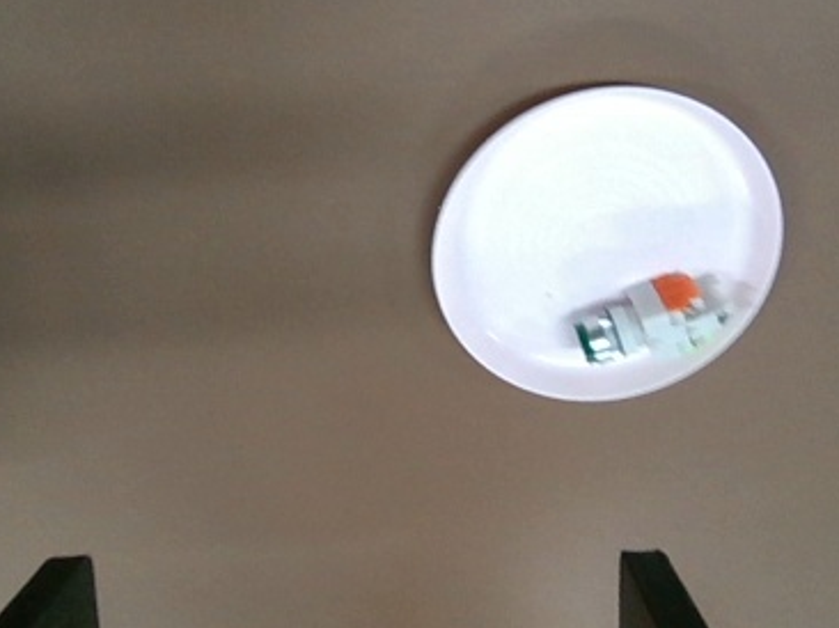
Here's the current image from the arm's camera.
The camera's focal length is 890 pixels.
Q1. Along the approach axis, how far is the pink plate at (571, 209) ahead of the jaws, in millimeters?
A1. 313 millimeters

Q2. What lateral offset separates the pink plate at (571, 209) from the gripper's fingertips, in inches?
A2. right: 3.8 inches

